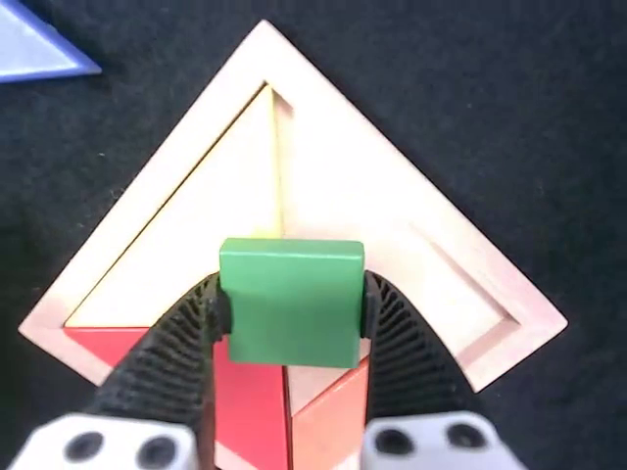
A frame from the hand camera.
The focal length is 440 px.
Prompt: Please report the distance between the lens and the green square wooden block at column 291, row 315.
Response: 122 mm from the camera.

Prompt: The spot at column 46, row 388 and the green square wooden block at column 291, row 315: distance?
Response: I get 100 mm.

Prompt: Let me know the depth of the spot at column 46, row 388.
Response: That's 157 mm.

Prompt: Distance, the spot at column 247, row 27 to the spot at column 250, row 70?
Response: Straight line: 11 mm.

Prompt: distance from camera to the spot at column 247, row 27?
Response: Its depth is about 115 mm.

Prompt: what depth is the spot at column 506, row 273 at
Response: I'd estimate 134 mm.

Prompt: Can you tell how far the spot at column 250, row 70 is from the camera?
Response: Depth: 116 mm.

Prompt: Compute the norm of the vector from the spot at column 495, row 117 to the spot at column 530, row 142.
Response: Roughly 13 mm.

